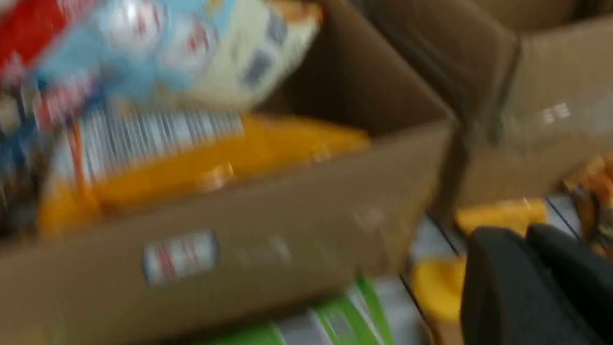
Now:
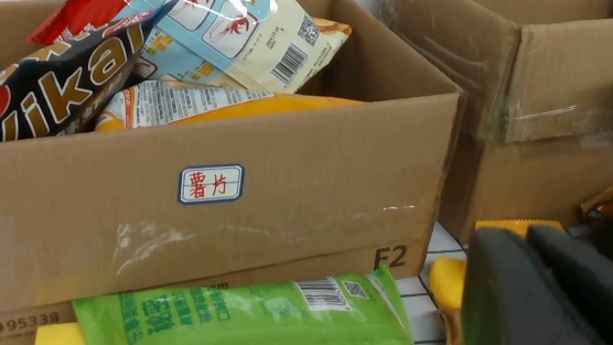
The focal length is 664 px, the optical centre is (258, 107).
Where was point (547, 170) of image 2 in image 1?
[536, 160]
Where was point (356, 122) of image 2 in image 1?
[340, 178]
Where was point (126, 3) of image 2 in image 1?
[58, 33]
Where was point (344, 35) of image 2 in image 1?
[316, 24]
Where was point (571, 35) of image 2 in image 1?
[574, 42]
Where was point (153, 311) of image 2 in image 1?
out of view
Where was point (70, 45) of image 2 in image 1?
out of view
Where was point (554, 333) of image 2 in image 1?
on the gripper
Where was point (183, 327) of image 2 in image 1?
out of view
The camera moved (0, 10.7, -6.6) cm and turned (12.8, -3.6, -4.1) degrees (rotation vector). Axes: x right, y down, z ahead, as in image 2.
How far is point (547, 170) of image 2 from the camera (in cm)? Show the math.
In image 1: (536, 160)
Lens distortion: small
Without the rotation = (536, 160) rotated by (-12.8, 3.6, 4.1) degrees = (591, 342)
Parallax in y = 342 - 170 = 172 px
Pixels from centre = 342 - 107 = 235 px
Depth = (focal length * move down - pixels from centre * move ahead) / parallax = (664 * 10.7 - 235 * (-6.6)) / 172 = (7104.8 - (-1551)) / 172 = 8655.8 / 172 = 50.3 cm
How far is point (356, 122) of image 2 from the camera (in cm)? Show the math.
In image 1: (340, 178)
Lens distortion: small
Without the rotation = (340, 178) rotated by (-12.8, 3.6, 4.1) degrees = (377, 344)
Parallax in y = 344 - 122 = 222 px
Pixels from centre = 344 - 107 = 237 px
Depth = (focal length * move down - pixels from centre * move ahead) / parallax = (664 * 10.7 - 237 * (-6.6)) / 222 = (7104.8 - (-1564.2)) / 222 = 8669 / 222 = 39.0 cm
